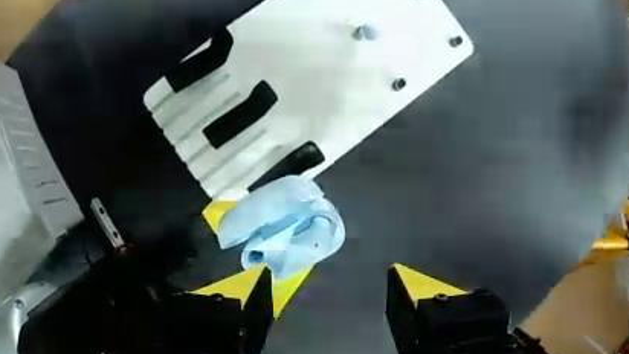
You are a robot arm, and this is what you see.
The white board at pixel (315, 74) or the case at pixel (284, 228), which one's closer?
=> The case.
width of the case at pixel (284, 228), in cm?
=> 4.6 cm.
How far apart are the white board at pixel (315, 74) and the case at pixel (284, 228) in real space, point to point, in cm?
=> 18.1 cm.
